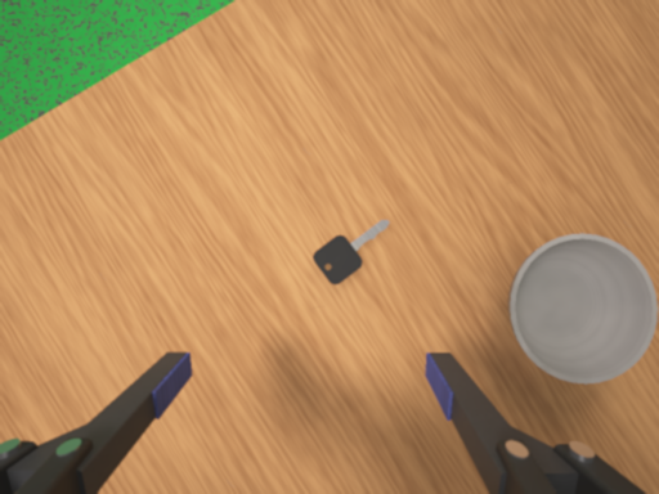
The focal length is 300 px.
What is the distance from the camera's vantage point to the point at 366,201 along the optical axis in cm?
19.4

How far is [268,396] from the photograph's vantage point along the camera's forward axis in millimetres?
189

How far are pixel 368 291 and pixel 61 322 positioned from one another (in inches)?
7.77

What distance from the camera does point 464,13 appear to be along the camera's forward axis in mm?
199

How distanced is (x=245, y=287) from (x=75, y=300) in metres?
0.108

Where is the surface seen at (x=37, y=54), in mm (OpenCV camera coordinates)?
(-980, -647, 994)

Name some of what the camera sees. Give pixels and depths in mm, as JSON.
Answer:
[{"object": "key", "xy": [344, 254], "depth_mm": 190}, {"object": "bowl", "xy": [583, 308], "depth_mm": 190}]

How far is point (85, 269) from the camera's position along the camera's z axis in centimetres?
19.0

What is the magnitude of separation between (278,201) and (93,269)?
0.126 m

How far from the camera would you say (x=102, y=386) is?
18.7 cm

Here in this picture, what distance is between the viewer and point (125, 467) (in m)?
0.186

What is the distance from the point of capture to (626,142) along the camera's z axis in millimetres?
198

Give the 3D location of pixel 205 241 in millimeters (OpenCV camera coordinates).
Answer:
(-80, -4, 191)

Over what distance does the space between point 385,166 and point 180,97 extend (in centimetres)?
14.2

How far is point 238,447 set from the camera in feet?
0.615
